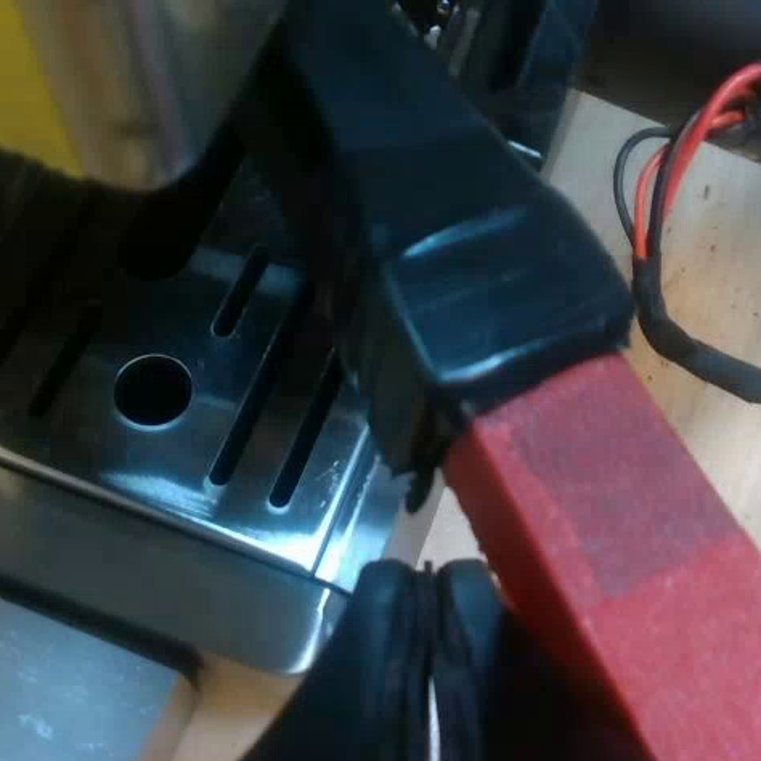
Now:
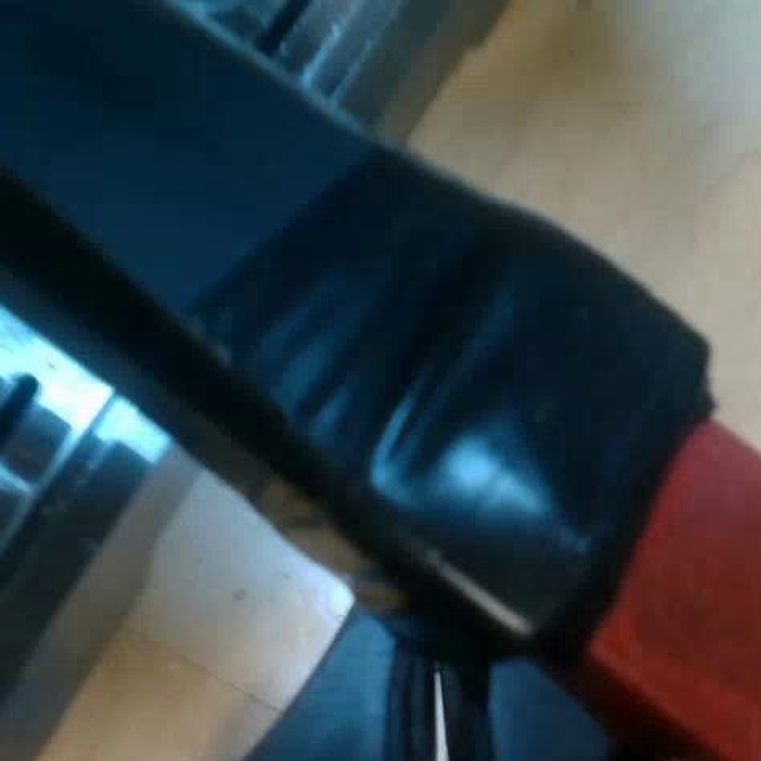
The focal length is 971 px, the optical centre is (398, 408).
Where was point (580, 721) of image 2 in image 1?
on the gripper
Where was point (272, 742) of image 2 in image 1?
on the gripper
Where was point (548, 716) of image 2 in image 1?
on the gripper
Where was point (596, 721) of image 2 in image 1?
on the gripper
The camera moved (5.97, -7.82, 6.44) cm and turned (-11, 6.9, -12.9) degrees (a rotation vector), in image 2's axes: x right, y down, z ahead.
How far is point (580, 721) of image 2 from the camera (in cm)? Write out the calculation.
Match in image 1: it moves with the camera, so can't triangulate
Depth by eye ~ 8.0 cm
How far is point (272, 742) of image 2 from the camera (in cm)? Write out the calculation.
Match in image 1: it moves with the camera, so can't triangulate
Depth by eye ~ 7.9 cm
